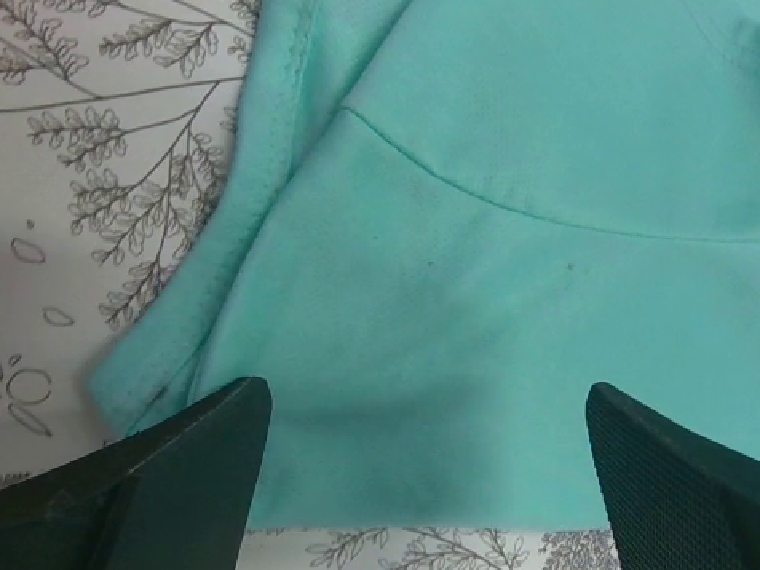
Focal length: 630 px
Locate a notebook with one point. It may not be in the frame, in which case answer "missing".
missing

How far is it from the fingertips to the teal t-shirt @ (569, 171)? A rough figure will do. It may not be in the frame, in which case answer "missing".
9 cm

